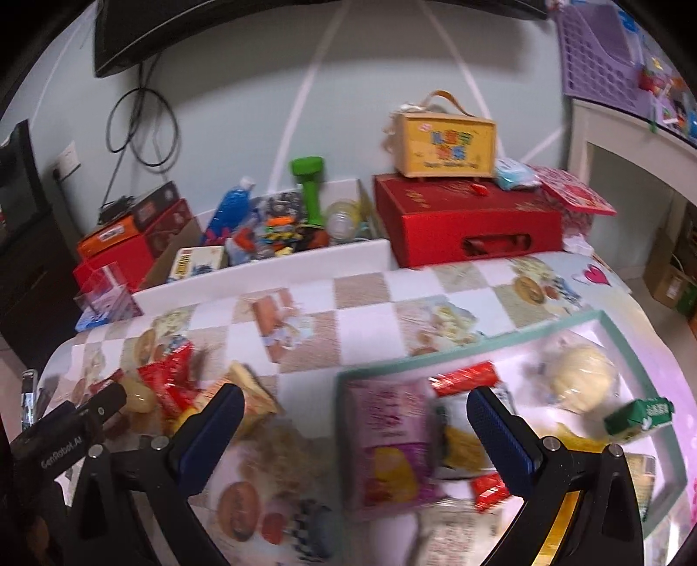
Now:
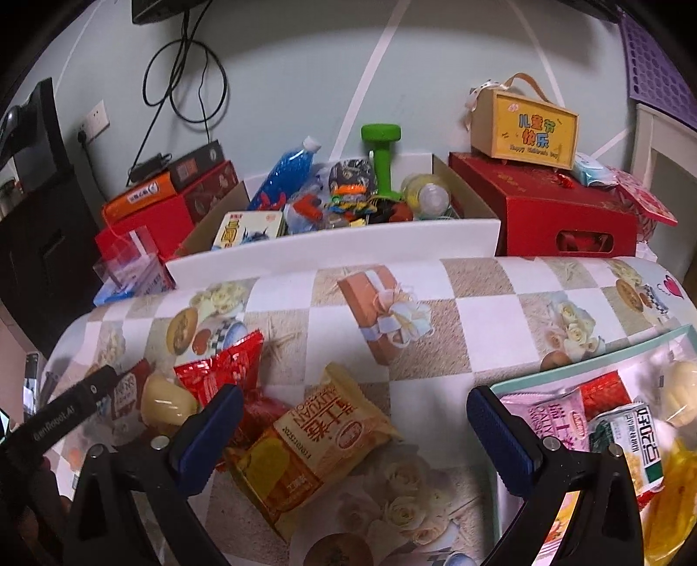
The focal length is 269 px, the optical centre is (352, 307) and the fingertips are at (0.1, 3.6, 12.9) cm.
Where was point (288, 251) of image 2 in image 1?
[223, 281]
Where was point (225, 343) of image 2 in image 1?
[172, 353]
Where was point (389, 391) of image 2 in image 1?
[277, 381]
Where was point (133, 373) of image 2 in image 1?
[112, 379]
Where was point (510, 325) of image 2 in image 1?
[382, 328]
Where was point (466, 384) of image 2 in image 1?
[335, 375]
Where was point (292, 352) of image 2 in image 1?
[216, 356]
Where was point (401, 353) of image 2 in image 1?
[288, 353]
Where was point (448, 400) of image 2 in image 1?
[321, 387]
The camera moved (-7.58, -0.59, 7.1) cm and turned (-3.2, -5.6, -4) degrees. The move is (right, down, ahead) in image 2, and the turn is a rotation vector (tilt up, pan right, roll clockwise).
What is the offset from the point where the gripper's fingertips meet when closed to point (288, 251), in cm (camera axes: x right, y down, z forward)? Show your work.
In image 1: (223, 281)
Lens distortion: too large to triangulate
Estimated depth ~ 27.0 cm
Right of the camera ~ -6.7 cm
Down from the camera ~ -5.8 cm
From the fingertips = (right, down, depth) - fingertips = (-6.7, -5.8, 27.0) - (0.1, 3.6, 12.9) = (-6.8, -9.4, 14.1) cm
Would the fingertips close on that exact spot? no
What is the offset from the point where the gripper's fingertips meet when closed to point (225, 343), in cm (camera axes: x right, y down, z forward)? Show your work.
In image 1: (172, 353)
Lens distortion: too large to triangulate
Estimated depth ~ 21.3 cm
Right of the camera ~ -11.1 cm
Down from the camera ~ 3.2 cm
From the fingertips = (right, down, depth) - fingertips = (-11.1, 3.2, 21.3) - (0.1, 3.6, 12.9) = (-11.2, -0.4, 8.4) cm
Would the fingertips close on that exact spot? no
